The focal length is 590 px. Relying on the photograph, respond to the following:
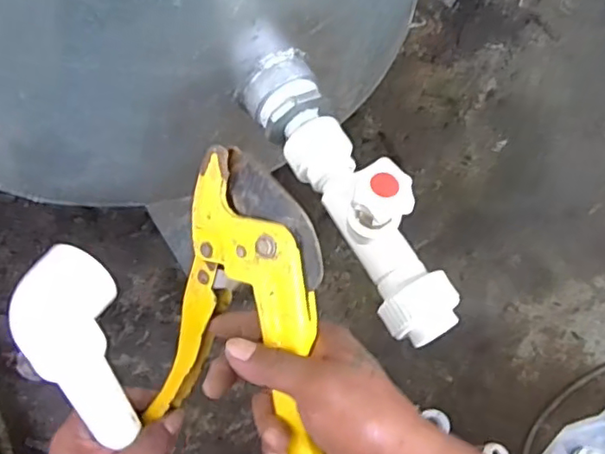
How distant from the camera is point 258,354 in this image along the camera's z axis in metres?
0.339

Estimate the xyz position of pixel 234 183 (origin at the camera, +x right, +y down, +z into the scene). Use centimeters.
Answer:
(-4.2, -2.5, 37.2)

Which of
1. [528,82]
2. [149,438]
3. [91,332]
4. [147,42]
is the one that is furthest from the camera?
[528,82]

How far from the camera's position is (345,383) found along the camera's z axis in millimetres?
325

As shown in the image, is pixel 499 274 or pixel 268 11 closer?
pixel 268 11

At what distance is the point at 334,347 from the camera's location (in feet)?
1.144

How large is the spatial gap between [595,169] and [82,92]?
2.677ft

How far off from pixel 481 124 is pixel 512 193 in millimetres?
129

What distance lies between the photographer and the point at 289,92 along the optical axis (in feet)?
1.795

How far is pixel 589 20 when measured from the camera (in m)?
1.092

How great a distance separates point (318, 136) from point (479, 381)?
480 mm

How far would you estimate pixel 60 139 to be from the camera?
58.3cm

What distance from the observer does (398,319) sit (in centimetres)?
48.0

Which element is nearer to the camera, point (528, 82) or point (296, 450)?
point (296, 450)

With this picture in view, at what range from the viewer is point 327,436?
0.320m

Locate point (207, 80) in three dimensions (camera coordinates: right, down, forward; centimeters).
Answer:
(-8.3, -12.5, 54.1)

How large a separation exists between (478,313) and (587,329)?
0.162 metres

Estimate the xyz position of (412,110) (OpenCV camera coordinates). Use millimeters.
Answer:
(184, -189, 1014)

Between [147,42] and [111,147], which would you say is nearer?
[147,42]

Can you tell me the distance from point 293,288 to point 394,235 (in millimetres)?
175

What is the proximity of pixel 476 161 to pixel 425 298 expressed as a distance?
1.808 ft

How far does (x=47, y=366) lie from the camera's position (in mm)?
345

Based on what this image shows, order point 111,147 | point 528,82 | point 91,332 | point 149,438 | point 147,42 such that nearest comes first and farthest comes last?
point 91,332 < point 149,438 < point 147,42 < point 111,147 < point 528,82
